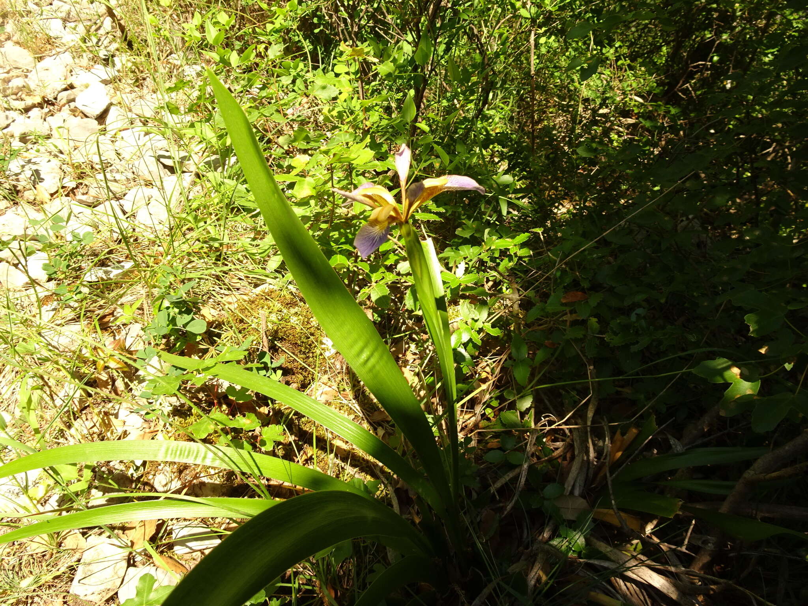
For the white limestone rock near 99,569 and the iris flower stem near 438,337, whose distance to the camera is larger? white limestone rock
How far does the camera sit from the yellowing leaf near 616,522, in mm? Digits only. 444
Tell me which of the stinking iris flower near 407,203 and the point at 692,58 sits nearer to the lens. stinking iris flower near 407,203
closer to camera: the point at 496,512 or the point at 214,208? point at 496,512
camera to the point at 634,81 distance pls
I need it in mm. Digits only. 684
